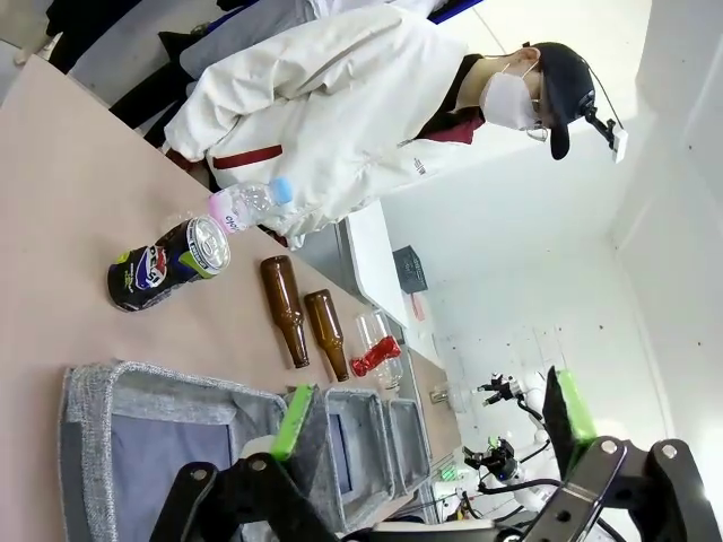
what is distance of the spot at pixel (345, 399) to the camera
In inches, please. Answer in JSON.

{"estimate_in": 30.5}

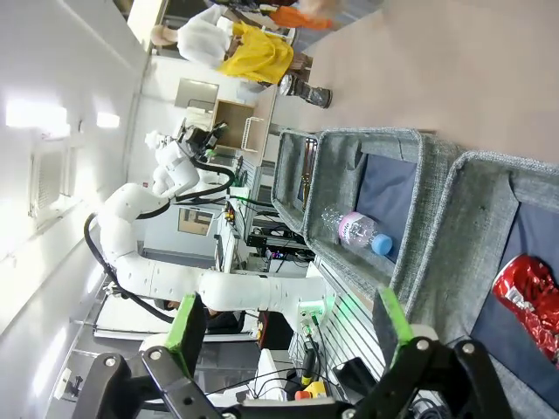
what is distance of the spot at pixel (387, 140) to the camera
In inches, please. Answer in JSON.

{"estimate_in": 18.6}

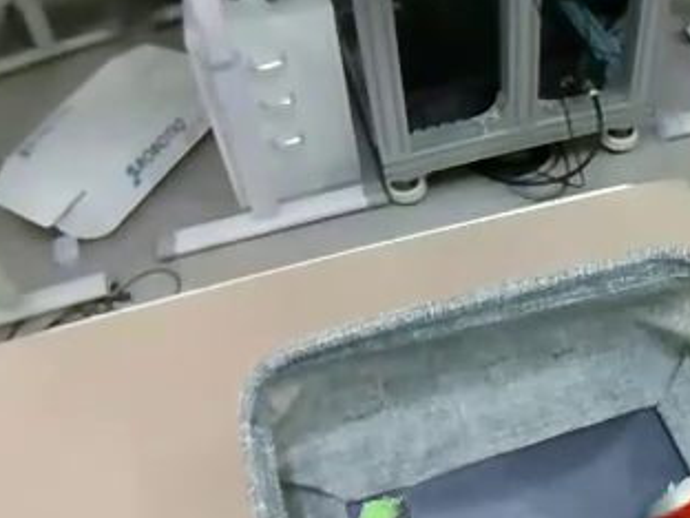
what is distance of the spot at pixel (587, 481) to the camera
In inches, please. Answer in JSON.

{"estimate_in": 13.9}

